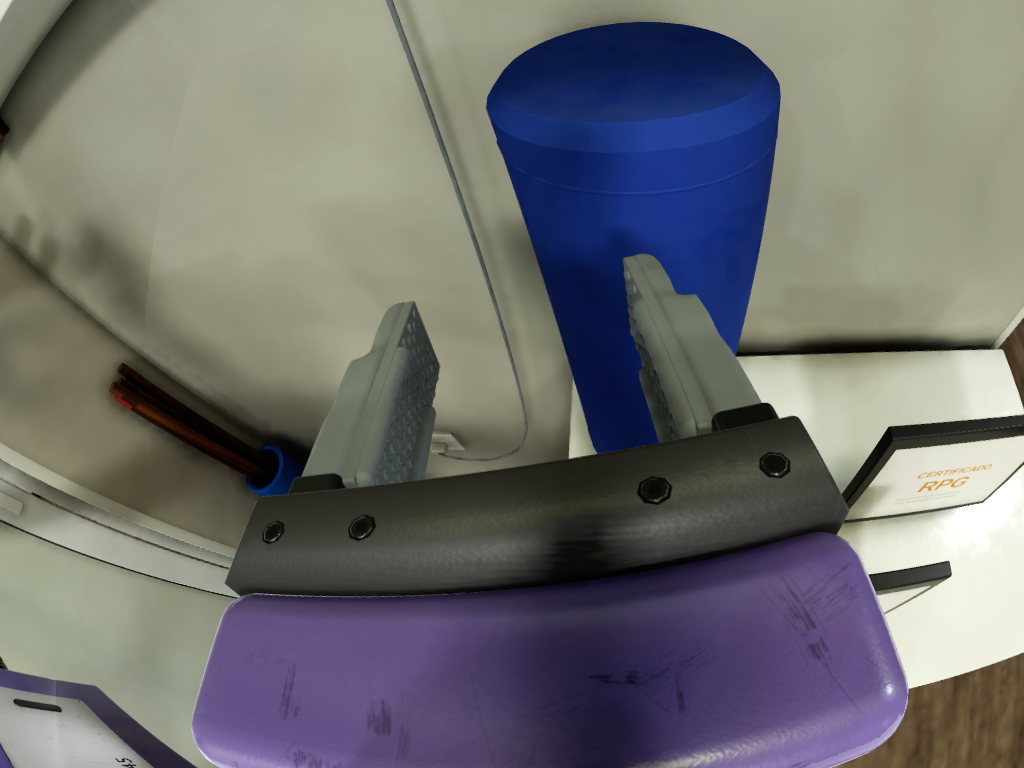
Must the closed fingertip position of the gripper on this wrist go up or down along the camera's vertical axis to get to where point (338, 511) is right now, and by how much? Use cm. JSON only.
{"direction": "down", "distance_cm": 4.3}

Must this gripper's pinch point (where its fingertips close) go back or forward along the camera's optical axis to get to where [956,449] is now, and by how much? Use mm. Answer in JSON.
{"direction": "forward", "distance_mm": 134}

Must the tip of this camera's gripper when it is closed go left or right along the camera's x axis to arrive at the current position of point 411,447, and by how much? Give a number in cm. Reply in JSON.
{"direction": "left", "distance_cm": 3.1}

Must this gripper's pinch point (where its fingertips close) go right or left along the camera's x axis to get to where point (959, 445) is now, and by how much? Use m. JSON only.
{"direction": "right", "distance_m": 0.395}

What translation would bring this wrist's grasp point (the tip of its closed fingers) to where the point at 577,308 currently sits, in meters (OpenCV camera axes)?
(0.035, -0.022, 0.123)

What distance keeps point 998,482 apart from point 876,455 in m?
0.24

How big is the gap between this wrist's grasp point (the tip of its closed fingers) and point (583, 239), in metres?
0.08

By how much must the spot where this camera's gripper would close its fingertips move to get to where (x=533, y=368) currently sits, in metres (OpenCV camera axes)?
(0.027, 0.000, 0.523)

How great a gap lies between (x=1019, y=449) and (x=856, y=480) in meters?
0.20

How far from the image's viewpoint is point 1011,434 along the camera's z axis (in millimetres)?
256

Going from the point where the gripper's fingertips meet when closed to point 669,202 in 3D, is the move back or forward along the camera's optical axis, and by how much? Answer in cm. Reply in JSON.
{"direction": "forward", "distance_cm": 2.8}

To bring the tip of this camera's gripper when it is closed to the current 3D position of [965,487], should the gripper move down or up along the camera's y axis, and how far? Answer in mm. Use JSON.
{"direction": "down", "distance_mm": 136}

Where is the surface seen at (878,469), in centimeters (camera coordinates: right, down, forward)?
(32.8, 7.7, 32.6)

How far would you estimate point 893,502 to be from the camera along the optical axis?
0.37 meters

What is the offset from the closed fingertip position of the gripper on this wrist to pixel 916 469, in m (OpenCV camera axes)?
(0.373, 0.102, 0.166)

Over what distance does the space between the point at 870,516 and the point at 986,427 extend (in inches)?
6.95

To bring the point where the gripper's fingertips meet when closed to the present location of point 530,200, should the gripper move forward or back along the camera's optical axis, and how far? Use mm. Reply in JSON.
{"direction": "forward", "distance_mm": 69}

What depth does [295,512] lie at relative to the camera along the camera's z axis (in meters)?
0.07

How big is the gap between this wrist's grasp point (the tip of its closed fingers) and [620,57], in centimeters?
15.3

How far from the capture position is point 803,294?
46.0cm
